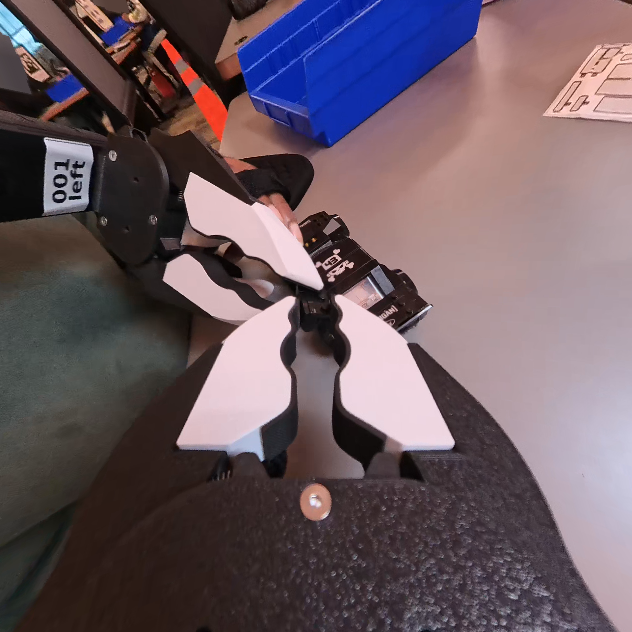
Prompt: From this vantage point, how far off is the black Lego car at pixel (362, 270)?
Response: 20.1 centimetres

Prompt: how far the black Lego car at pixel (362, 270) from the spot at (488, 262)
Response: 10.0 centimetres

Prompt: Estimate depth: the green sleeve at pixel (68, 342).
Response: 18.9 centimetres

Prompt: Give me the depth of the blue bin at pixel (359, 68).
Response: 31.6 centimetres

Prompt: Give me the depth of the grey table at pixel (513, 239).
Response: 20.9 centimetres

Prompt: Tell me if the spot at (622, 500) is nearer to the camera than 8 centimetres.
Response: No

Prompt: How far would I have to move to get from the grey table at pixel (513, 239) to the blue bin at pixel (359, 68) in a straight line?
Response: 27.8 centimetres

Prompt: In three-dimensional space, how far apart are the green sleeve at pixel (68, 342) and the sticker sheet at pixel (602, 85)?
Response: 49.3 centimetres

